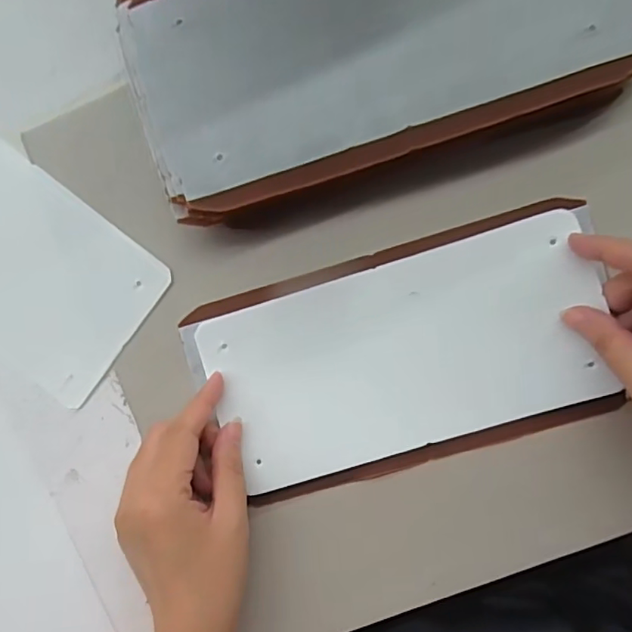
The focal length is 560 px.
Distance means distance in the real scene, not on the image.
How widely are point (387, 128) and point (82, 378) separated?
23.5cm

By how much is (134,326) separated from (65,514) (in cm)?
13.0

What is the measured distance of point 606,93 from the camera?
0.35 metres

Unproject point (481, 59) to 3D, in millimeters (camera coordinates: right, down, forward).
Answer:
(85, -128, 319)

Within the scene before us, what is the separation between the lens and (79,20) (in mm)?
376

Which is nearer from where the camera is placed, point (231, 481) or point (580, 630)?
point (231, 481)

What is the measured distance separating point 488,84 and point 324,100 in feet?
0.28

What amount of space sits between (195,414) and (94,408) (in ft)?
0.28

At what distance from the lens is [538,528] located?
0.33 metres

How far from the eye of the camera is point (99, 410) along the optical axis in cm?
34.9

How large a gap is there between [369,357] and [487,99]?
15.4 cm

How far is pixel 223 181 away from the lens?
324 mm

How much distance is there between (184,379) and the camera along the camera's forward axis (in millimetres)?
346

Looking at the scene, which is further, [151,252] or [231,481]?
[151,252]

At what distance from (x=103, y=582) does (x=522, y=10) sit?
0.40 m

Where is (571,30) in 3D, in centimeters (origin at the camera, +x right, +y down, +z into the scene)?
(13.0, -14.1, 31.9)

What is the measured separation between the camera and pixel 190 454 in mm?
297

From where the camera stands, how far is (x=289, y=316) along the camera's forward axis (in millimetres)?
352

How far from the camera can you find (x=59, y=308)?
0.35 metres

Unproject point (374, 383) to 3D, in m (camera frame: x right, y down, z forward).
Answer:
(0.036, 0.047, 0.350)
